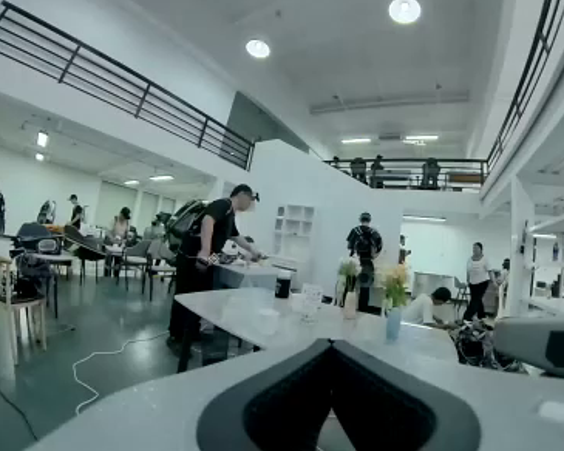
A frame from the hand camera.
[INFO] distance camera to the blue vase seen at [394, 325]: 31 inches
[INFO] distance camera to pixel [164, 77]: 164 inches
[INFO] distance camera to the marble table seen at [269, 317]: 31 inches
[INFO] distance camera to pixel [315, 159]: 200 inches
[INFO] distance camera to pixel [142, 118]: 157 inches
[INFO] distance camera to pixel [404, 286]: 32 inches
